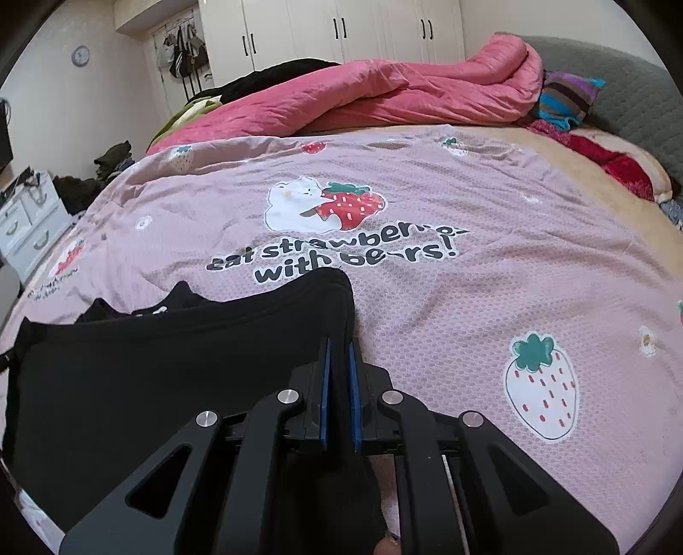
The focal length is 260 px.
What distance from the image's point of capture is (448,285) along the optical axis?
7.29 inches

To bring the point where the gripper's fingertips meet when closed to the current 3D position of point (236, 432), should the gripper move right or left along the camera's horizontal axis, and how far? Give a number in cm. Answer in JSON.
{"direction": "left", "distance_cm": 3.1}

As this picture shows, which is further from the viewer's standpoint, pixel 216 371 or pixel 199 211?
pixel 199 211

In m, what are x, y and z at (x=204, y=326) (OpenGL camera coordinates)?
(-0.095, -0.033, -0.165)

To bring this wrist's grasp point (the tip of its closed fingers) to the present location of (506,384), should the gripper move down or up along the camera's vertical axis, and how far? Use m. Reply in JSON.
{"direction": "down", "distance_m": 0.027}

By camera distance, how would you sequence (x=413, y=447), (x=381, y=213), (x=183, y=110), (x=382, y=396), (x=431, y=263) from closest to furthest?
(x=413, y=447) < (x=382, y=396) < (x=431, y=263) < (x=381, y=213) < (x=183, y=110)

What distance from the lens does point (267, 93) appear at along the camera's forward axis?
570 mm

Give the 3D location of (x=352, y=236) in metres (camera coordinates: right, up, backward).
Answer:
(0.012, 0.042, -0.245)

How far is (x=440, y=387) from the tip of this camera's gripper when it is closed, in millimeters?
64

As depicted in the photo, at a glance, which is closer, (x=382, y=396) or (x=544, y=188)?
(x=382, y=396)

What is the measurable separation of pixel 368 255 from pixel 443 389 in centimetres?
12.8

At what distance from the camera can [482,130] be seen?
62.2 centimetres

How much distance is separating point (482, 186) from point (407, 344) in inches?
10.27

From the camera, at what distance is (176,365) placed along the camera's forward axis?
0.479 ft

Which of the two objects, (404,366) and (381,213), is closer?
(404,366)

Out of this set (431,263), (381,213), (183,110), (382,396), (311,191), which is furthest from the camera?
(183,110)

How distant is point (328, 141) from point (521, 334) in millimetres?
523

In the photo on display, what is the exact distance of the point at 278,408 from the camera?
0.067m

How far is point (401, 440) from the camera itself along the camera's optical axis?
0.192 feet

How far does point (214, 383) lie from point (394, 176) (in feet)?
1.072

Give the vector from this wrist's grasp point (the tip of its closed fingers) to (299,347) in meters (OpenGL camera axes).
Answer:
(-0.024, -0.002, -0.017)

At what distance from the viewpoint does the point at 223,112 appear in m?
0.606

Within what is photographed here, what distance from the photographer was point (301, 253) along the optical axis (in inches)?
9.36

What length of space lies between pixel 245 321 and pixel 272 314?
2.0cm

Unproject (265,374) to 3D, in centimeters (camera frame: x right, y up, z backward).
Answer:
(-4.2, -5.3, -13.6)

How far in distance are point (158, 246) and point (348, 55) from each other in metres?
2.416

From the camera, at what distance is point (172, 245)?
283 mm
